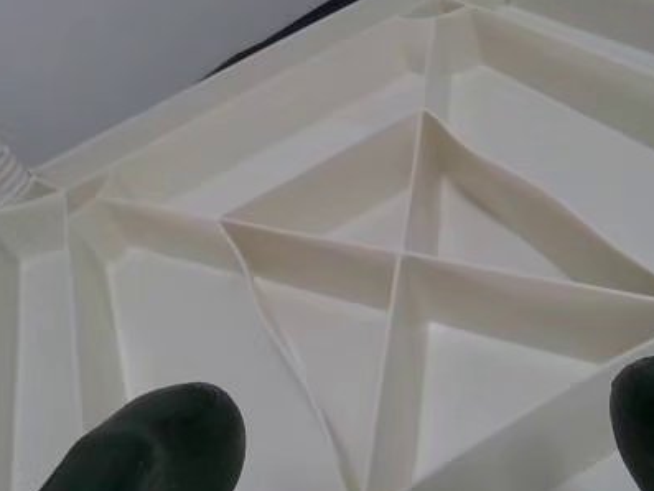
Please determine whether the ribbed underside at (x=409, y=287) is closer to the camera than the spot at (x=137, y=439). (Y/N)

N

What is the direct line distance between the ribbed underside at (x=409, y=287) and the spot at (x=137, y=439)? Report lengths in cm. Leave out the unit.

13.4

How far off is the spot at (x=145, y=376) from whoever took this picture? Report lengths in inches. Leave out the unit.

9.3

